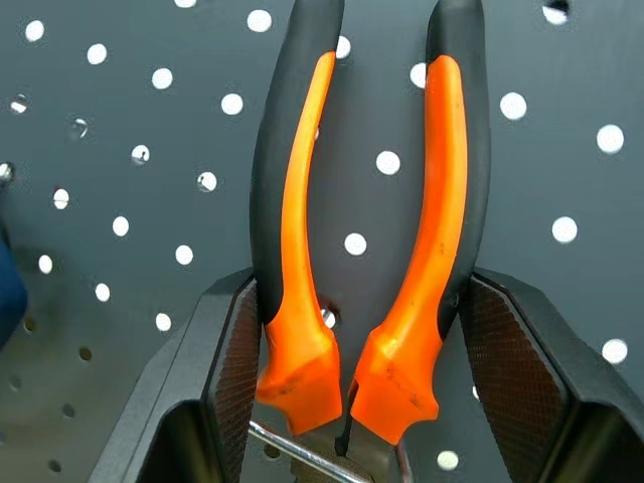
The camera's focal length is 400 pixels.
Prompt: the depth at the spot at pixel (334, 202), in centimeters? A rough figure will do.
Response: Around 11 cm.

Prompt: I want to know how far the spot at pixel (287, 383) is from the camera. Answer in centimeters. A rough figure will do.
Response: Maybe 9 cm.

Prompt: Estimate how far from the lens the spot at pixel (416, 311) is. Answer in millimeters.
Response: It's 85 mm away.

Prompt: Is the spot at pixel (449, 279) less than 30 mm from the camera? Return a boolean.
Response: False

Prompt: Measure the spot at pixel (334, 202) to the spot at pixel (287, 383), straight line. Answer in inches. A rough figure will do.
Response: Close to 2 in.

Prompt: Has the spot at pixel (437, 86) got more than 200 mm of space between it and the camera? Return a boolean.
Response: False

